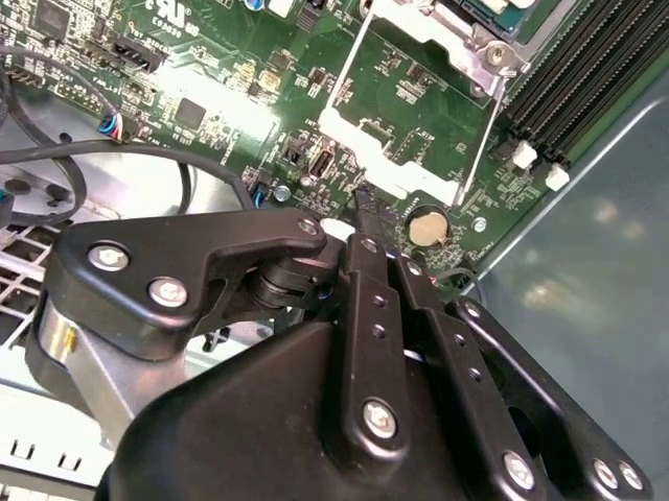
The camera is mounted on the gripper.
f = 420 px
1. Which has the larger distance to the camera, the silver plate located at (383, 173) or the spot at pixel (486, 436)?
silver plate located at (383, 173)
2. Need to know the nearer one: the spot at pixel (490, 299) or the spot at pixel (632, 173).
spot at pixel (632, 173)
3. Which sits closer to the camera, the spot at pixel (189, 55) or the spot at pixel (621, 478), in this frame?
spot at pixel (621, 478)
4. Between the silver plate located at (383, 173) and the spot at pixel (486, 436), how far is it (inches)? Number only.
5.6
